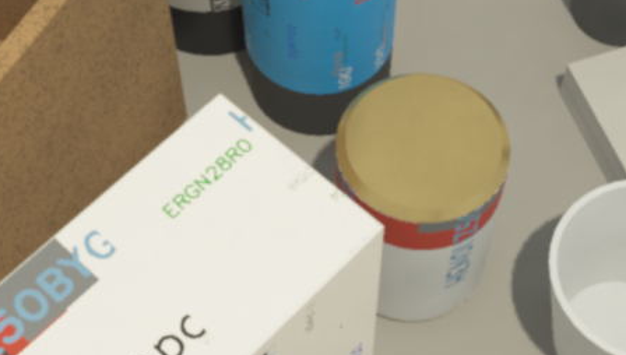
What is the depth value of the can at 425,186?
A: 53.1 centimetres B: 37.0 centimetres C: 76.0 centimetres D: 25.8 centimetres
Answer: A
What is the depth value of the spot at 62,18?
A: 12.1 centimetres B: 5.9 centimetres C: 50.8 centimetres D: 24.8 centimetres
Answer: C
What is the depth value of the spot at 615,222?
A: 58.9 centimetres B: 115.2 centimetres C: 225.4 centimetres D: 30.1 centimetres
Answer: A
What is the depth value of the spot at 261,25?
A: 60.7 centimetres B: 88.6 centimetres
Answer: A
